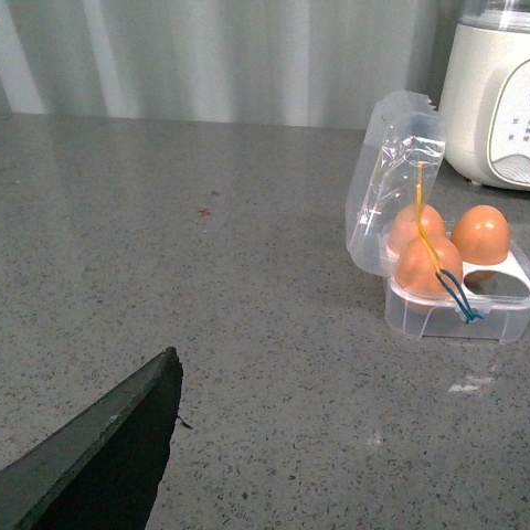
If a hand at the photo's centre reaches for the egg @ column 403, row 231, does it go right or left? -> right
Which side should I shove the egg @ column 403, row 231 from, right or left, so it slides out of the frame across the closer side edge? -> left
